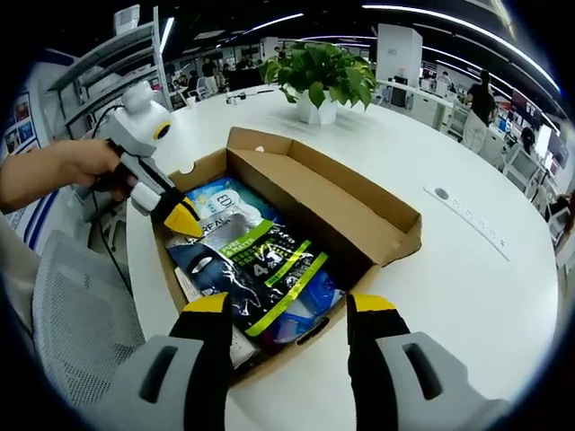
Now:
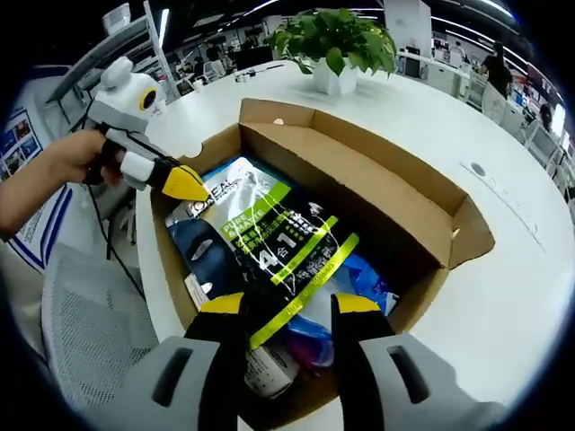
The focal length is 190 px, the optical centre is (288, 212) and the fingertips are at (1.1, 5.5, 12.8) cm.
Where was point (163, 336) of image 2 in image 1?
[149, 335]
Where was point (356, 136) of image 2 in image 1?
[326, 165]
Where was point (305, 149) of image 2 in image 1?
[280, 176]
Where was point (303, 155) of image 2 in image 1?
[278, 182]
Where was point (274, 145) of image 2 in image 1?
[255, 171]
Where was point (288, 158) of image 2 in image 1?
[266, 183]
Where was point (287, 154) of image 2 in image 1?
[265, 180]
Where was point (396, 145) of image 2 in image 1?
[360, 175]
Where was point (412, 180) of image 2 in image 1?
[372, 205]
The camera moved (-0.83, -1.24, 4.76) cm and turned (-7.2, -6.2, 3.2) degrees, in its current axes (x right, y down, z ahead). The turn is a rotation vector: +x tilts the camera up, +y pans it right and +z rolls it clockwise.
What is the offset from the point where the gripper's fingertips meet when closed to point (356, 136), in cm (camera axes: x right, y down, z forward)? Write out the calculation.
Match in image 1: (326, 165)
Lens distortion: too large to triangulate
Estimated depth ≈ 26.9 cm
Right of the camera ≈ 10.7 cm
Down from the camera ≈ -12.0 cm
From the fingertips = (right, down, depth) − fingertips = (10.7, -12.0, 26.9) − (1.1, 5.5, 12.8) = (9.6, -17.5, 14.1) cm
Between the fingers? no
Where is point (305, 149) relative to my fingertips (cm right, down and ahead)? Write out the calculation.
Match in image 1: (280, 176)
Lens distortion: small
With the camera's turn undone = (280, 176) rotated by (7.2, 6.2, -3.2) degrees = (298, 150)
Disparity in x = 298 − 305 = -7 px, too small to triangulate
Estimated depth ≈ 19.7 cm
Right of the camera ≈ 1.8 cm
Down from the camera ≈ -6.8 cm
From the fingertips = (right, down, depth) − fingertips = (1.8, -6.8, 19.7) − (1.1, 5.5, 12.8) = (0.7, -12.3, 6.9) cm
Between the fingers? no
